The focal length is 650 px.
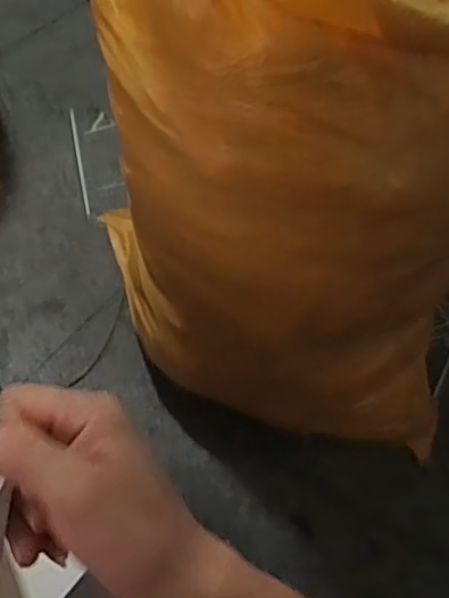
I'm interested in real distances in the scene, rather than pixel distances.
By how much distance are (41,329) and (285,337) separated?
0.644 m

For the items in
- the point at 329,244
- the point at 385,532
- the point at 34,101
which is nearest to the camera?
the point at 329,244

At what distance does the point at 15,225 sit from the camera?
181.2cm

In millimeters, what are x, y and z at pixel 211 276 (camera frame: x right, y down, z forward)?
(-26, -45, 1259)

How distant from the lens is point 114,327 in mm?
1660

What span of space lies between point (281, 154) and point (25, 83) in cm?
149.9

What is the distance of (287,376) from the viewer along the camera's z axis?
144.0 centimetres

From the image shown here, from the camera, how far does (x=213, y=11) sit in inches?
36.01

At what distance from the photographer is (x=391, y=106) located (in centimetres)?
99.9

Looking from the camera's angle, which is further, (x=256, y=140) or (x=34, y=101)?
(x=34, y=101)

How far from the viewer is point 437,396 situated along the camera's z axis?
1.714 metres

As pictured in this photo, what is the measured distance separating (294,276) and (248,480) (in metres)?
0.541

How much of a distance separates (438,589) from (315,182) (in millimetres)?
933

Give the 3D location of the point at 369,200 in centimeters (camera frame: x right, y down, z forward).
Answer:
(24.2, -16.9, 113.0)

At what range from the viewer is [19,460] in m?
0.274

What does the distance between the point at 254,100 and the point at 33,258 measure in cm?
97.3

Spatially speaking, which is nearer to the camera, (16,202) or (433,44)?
(433,44)

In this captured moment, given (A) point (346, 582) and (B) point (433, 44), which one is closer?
(B) point (433, 44)

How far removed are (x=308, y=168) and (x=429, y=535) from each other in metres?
0.938

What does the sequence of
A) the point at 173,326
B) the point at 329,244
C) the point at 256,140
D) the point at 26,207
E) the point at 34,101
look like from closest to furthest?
the point at 256,140 → the point at 329,244 → the point at 173,326 → the point at 26,207 → the point at 34,101

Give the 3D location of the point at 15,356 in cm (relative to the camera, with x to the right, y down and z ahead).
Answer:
(-51.6, 14.2, 157.8)

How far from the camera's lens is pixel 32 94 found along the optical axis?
2169mm

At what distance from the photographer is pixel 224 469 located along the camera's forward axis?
145.3 centimetres
